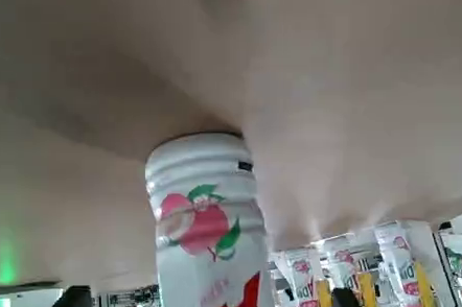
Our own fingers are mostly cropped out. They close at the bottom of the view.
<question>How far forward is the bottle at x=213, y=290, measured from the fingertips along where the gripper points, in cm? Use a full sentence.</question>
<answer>In the gripper's forward direction, the gap from the tips to the bottle at x=213, y=290 measures 3.9 cm.</answer>
